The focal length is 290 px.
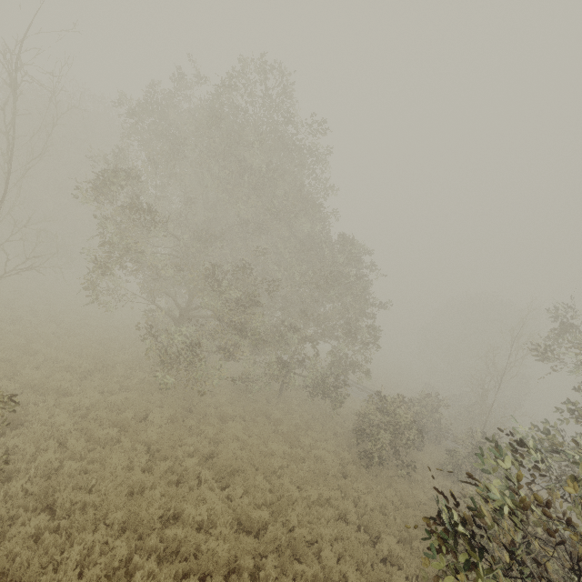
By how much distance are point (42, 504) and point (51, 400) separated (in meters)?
4.44

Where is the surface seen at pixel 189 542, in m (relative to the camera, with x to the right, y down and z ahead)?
(-2.54, 6.31, 7.30)

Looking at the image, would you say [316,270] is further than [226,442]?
Yes

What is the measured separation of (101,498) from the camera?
7.56 m

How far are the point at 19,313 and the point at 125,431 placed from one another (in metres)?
11.8

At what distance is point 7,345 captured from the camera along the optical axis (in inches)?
512

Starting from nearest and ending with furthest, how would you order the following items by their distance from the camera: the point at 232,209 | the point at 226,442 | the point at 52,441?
the point at 52,441 → the point at 226,442 → the point at 232,209

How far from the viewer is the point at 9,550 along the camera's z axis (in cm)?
580

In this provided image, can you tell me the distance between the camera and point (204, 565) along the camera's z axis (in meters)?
6.70

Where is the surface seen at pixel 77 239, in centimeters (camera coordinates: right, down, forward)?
(-1941, -468, 2648)

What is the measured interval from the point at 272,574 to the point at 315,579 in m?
1.38

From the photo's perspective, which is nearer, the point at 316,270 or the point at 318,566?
the point at 318,566

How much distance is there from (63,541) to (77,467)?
2192 millimetres

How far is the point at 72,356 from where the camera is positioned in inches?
543

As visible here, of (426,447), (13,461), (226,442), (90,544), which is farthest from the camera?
(426,447)

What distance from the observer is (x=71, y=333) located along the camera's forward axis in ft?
55.4

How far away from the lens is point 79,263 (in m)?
28.1

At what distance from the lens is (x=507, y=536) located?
17.2 feet

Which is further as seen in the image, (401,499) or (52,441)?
(401,499)

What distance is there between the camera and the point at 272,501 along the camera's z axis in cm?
980

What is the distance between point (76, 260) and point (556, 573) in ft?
112
